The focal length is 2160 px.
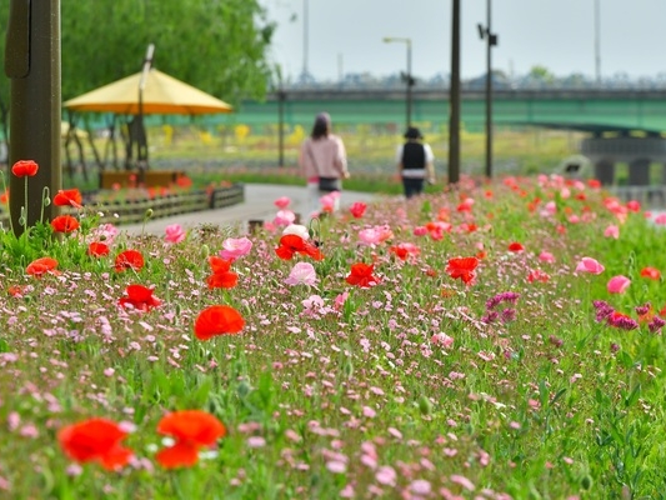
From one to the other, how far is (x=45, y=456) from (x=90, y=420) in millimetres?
786

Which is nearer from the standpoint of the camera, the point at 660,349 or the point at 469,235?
the point at 660,349

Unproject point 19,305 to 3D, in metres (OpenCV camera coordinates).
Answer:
(-1.47, 0.26, 10.14)

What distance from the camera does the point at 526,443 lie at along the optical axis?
9789 millimetres

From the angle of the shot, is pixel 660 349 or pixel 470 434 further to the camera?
pixel 660 349

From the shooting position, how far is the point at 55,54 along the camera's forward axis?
1539cm

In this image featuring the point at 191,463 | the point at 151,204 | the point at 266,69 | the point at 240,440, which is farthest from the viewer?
the point at 266,69

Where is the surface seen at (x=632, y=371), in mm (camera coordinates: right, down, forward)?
(1659, 674, 11964)

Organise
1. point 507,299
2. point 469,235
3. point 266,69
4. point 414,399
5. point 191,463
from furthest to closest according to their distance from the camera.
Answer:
1. point 266,69
2. point 469,235
3. point 507,299
4. point 414,399
5. point 191,463

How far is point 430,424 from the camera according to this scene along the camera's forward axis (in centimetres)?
862

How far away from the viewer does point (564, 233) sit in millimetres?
23411

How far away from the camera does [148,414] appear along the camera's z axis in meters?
7.43

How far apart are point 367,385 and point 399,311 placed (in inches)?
83.1

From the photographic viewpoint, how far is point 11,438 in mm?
5902

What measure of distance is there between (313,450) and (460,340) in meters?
4.02

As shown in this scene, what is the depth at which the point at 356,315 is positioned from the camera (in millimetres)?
10742

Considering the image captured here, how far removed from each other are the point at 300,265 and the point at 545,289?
16.8 feet

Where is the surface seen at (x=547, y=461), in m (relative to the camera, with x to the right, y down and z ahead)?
(0.88, 0.87, 8.88)

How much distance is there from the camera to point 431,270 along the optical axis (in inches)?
488

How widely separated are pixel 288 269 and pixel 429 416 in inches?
192

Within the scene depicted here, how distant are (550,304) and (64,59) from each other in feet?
181

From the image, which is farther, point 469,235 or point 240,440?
point 469,235

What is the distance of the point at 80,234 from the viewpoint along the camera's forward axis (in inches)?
559
